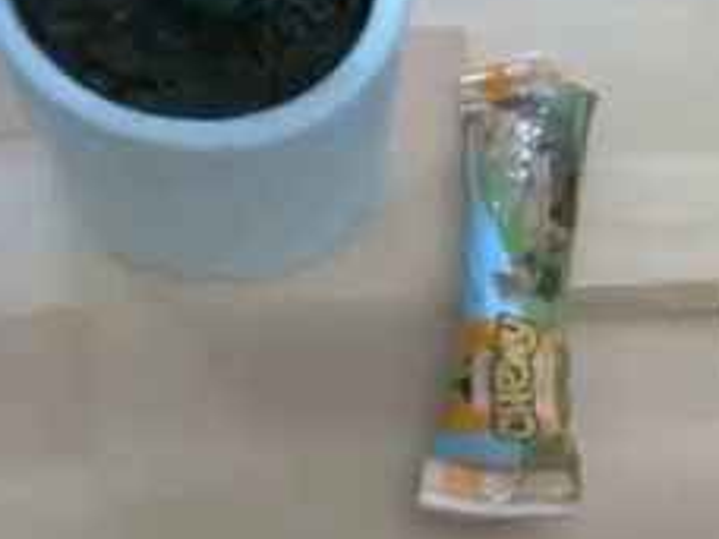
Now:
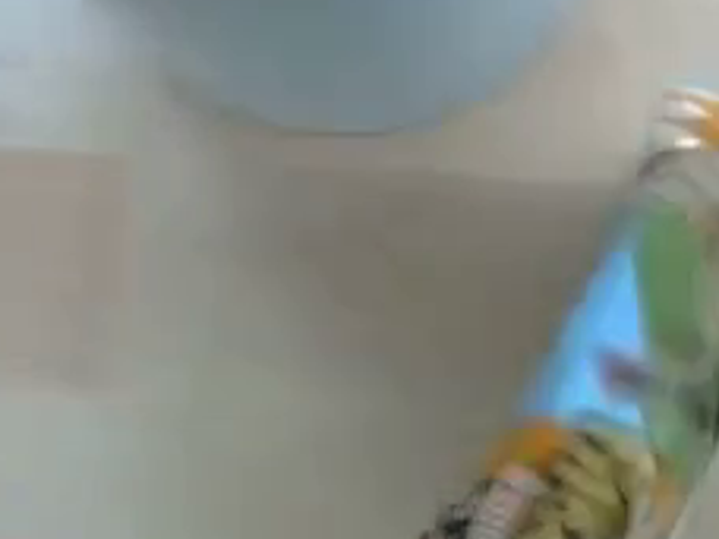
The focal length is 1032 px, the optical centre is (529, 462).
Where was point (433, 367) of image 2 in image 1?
[322, 418]
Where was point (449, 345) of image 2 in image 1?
[330, 402]
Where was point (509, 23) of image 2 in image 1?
[347, 197]
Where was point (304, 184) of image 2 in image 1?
[218, 314]
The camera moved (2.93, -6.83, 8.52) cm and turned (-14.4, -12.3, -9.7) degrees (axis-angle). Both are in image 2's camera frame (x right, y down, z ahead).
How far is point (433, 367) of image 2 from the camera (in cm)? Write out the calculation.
Match in image 1: (322, 418)
Lens distortion: small
Without the rotation = (322, 418) rotated by (14.4, 12.3, 9.7) degrees = (575, 136)
Parallax in y = 136 - 367 = -231 px
Pixels from centre = 136 - 462 = -326 px
Depth = (focal length * move down - pixels from centre * move ahead) / parallax = (1032 * (-6.83) - (-326) * 8.52) / (-231) = (-7048.56 - (-2777.52)) / (-231) = -4271.04 / (-231) = 18.5 cm
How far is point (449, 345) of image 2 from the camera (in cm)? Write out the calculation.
Match in image 1: (330, 402)
Lens distortion: small
Without the rotation = (330, 402) rotated by (14.4, 12.3, 9.7) degrees = (586, 120)
Parallax in y = 120 - 345 = -225 px
Pixels from centre = 120 - 462 = -342 px
Depth = (focal length * move down - pixels from centre * move ahead) / parallax = (1032 * (-6.83) - (-342) * 8.52) / (-225) = (-7048.56 - (-2913.84)) / (-225) = -4134.72 / (-225) = 18.4 cm
